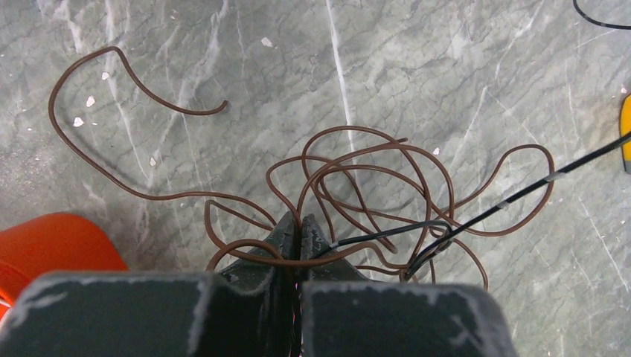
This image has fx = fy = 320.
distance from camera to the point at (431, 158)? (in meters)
Roughly 0.181 meters.
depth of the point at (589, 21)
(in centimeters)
Roughly 18.9 centimeters.
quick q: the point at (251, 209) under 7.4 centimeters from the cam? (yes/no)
No.
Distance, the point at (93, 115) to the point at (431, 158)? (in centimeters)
Roughly 17.2 centimeters.
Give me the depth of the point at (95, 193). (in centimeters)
Roughly 14.9 centimeters.
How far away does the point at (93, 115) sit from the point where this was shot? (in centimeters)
Roughly 14.5 centimeters.
